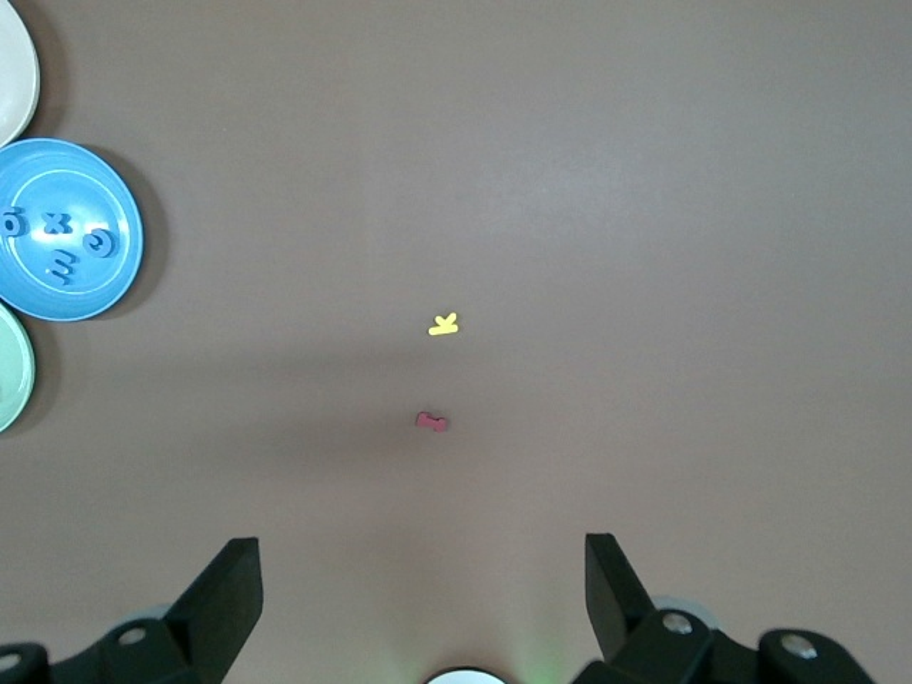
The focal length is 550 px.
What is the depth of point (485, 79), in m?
0.590
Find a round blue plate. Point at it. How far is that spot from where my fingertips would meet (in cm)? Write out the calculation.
Where the fingertips would meet: pixel (422, 545), depth ≈ 16.4 cm
Round blue plate: pixel (71, 227), depth ≈ 62.3 cm
Forward = object depth - fingertip depth = 62.3 - 16.4 = 45.9 cm
Right of the fingertips ≈ -43.1 cm
Down from the fingertips ≈ -19.4 cm
Total distance = sqrt(forward^2 + right^2 + down^2) = sqrt(45.9^2 + (-43.1)^2 + (-19.4)^2) = 65.9 cm
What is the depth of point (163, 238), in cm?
62.7
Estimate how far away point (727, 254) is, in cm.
61.2
